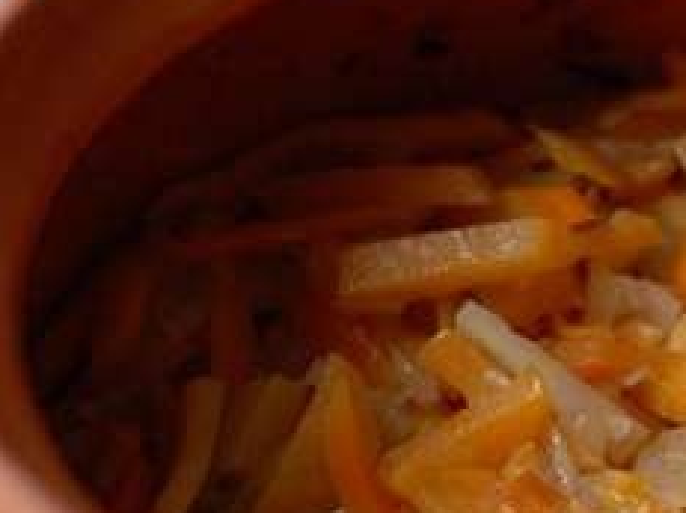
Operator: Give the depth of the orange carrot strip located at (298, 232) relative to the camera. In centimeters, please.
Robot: approx. 48.2 centimeters
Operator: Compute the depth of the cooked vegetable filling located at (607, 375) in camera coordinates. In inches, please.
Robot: approx. 18.5 inches
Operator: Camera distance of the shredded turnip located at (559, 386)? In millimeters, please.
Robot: approx. 466 millimeters
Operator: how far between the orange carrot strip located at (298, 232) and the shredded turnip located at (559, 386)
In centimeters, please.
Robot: approx. 3.5 centimeters
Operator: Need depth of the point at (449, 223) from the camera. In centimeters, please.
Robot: approx. 48.7 centimeters
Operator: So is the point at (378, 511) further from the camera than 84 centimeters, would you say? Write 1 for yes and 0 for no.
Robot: 0
